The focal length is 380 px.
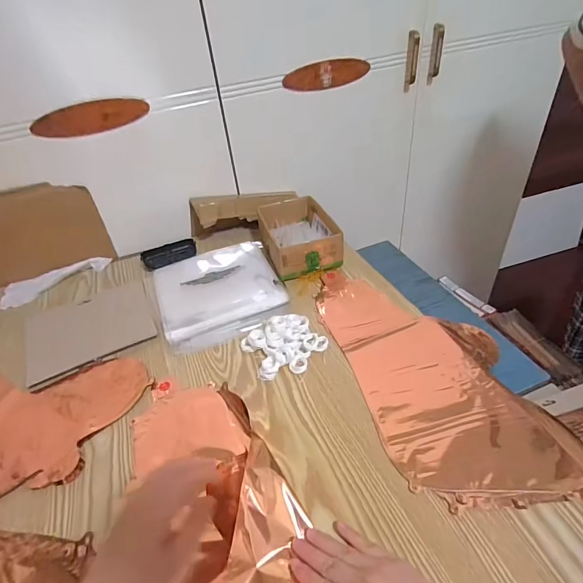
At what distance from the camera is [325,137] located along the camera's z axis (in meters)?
0.884

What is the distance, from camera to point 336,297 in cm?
65.7

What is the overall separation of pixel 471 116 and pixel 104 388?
107.3 cm

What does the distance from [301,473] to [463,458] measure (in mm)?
182

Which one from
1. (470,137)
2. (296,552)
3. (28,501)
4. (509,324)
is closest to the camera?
(296,552)

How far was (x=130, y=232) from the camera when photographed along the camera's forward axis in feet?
3.097

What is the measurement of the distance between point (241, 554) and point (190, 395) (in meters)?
0.221

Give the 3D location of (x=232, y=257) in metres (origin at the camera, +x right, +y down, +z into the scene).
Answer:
(-0.117, -0.067, 0.745)

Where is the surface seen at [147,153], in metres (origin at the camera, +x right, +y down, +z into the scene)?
(-0.360, -0.343, 0.939)

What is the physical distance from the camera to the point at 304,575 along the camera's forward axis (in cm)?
34.8

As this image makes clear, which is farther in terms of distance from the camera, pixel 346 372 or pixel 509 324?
pixel 509 324

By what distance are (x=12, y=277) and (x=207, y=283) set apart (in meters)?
0.424

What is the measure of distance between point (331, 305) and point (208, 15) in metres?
0.560

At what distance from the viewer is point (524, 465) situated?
416mm

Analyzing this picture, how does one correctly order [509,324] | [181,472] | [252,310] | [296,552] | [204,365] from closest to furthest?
[181,472] < [296,552] < [204,365] < [252,310] < [509,324]

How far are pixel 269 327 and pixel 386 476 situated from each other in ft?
0.859

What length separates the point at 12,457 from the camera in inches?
18.61

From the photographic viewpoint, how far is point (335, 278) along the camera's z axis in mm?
700

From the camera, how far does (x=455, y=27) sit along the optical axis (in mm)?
861

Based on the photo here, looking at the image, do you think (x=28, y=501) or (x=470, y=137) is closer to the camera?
(x=28, y=501)

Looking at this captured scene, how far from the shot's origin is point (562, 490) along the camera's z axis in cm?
39.1

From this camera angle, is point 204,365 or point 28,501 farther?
point 204,365

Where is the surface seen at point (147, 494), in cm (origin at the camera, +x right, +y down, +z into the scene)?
(-11.0, 15.5, 28.8)
